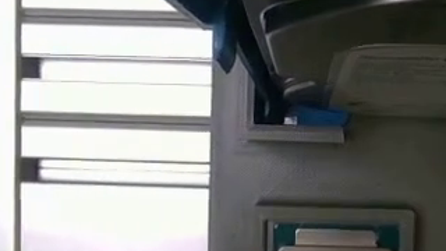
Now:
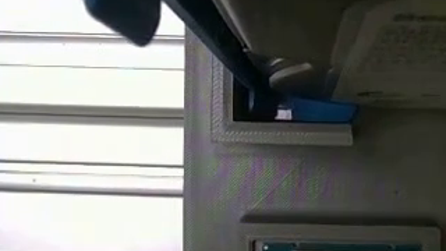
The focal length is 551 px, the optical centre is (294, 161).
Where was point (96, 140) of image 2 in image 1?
[140, 142]
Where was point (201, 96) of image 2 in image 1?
[225, 107]
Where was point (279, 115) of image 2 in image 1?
[286, 121]
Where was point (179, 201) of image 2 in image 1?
[205, 191]
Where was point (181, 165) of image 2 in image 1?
[208, 162]
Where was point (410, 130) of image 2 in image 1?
[391, 133]
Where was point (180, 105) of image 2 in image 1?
[207, 114]
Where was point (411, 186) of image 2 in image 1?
[392, 177]
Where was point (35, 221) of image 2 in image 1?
[89, 207]
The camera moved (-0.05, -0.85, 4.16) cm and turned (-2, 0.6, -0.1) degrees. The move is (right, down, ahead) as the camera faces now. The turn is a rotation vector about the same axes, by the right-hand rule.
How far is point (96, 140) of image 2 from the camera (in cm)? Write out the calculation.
In image 1: (140, 142)
Lens distortion: small
With the camera's turn undone = (140, 142) rotated by (2, -0.6, 0.1) degrees = (134, 122)
Parallax in x = 134 − 96 = 38 px
Pixels from centre = 134 − 294 = -160 px
Depth = (focal length × move right − pixels from centre × move ahead) ÷ parallax = (551 × (-0.05) − (-160) × 4.16) ÷ 38 = (-27.55 − (-665.6)) ÷ 38 = 638.05 ÷ 38 = 16.8 cm
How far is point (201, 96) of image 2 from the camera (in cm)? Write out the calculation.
In image 1: (225, 107)
Lens distortion: small
With the camera's turn undone = (225, 107) rotated by (2, -0.6, 0.1) degrees = (219, 87)
Parallax in x = 219 − 201 = 18 px
Pixels from centre = 219 − 294 = -75 px
Depth = (focal length × move right − pixels from centre × move ahead) ÷ parallax = (551 × (-0.05) − (-75) × 4.16) ÷ 18 = (-27.55 − (-312)) ÷ 18 = 284.45 ÷ 18 = 15.8 cm
